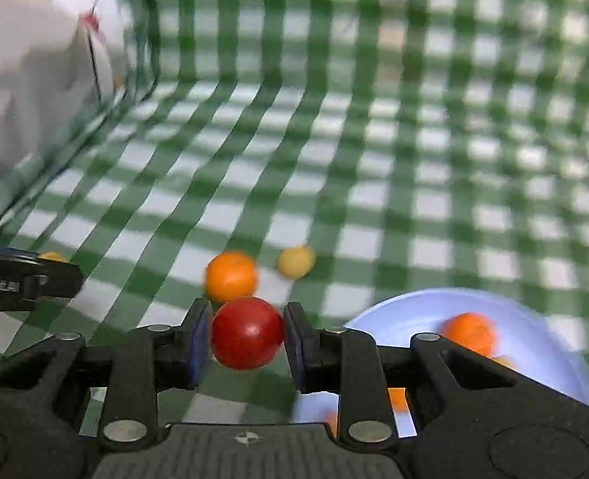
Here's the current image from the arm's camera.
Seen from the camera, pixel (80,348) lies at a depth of 8.3 cm.
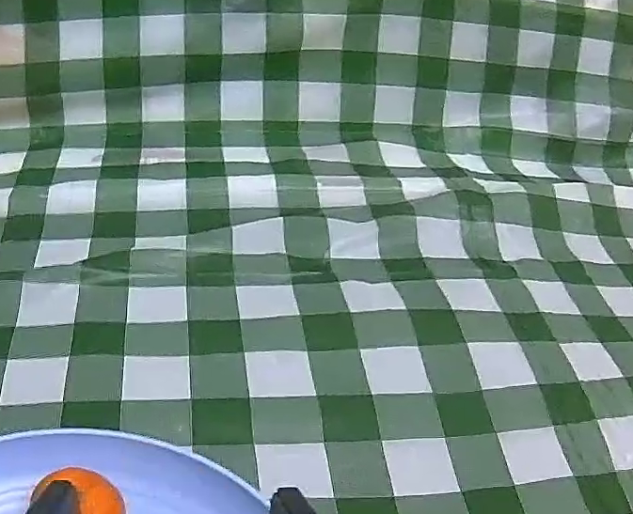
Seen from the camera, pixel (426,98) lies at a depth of 56.1 cm.
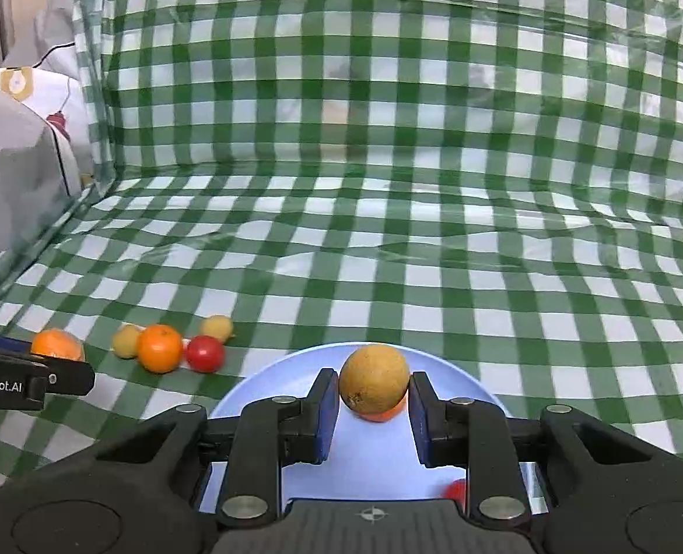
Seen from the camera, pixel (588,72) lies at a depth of 44.3 cm.
